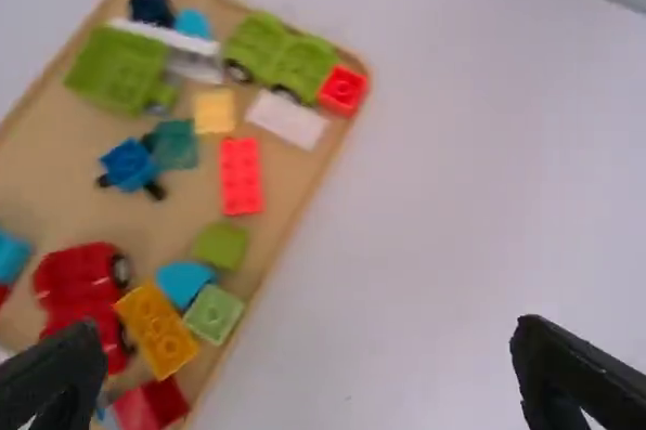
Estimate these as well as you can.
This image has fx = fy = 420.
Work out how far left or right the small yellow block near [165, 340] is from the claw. left by 10.1 cm
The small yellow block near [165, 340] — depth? 29.6 cm
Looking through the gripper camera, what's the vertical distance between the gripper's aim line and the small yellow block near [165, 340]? down by 15.5 cm
